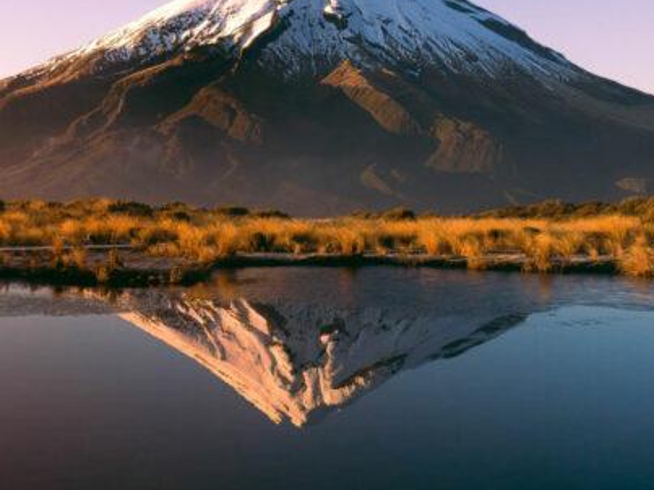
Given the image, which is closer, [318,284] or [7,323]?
[7,323]

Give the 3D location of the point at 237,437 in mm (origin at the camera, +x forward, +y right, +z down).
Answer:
(6537, -761, 1623)

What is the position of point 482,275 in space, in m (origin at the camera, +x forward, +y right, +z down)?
(18.51, 3.85, 0.71)

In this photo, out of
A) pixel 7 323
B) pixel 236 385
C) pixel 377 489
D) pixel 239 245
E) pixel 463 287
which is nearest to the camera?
pixel 377 489

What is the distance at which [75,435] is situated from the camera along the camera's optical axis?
21.6 ft

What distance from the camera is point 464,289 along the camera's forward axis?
15.8 metres

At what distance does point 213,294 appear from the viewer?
48.9ft

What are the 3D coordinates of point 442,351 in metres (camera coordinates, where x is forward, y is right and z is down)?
(9.97, 1.52, 1.38)

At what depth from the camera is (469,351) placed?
32.6ft

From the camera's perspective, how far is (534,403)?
301 inches

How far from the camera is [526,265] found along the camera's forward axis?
63.0 feet

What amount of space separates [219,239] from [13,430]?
16176 mm

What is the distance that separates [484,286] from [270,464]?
1113 cm

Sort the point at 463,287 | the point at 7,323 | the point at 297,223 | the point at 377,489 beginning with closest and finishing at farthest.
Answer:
1. the point at 377,489
2. the point at 7,323
3. the point at 463,287
4. the point at 297,223

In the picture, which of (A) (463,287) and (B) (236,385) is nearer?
(B) (236,385)

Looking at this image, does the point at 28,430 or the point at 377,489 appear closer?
the point at 377,489

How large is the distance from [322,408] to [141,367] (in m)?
2.58

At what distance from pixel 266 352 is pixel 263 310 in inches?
131

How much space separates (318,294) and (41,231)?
43.7 feet

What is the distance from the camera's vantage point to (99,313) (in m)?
12.6

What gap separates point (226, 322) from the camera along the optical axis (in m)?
11.8

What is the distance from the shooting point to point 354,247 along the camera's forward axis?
22077 mm

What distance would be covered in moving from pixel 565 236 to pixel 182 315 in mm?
15292
